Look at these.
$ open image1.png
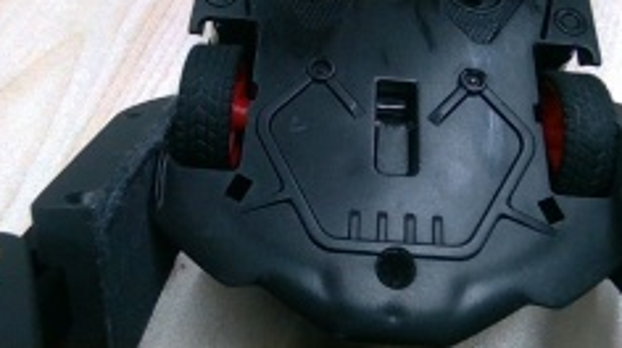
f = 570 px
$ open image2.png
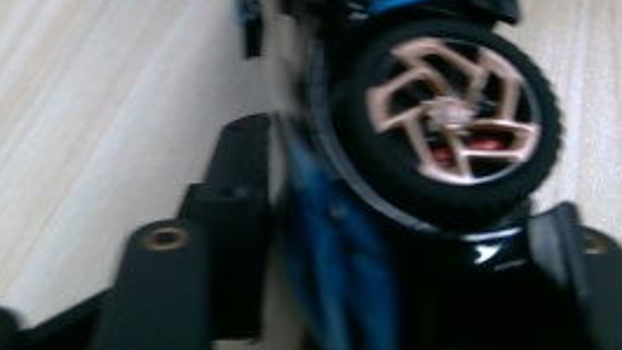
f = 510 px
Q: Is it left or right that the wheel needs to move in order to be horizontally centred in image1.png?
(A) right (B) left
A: A
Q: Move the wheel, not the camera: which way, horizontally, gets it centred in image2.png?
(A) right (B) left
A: B
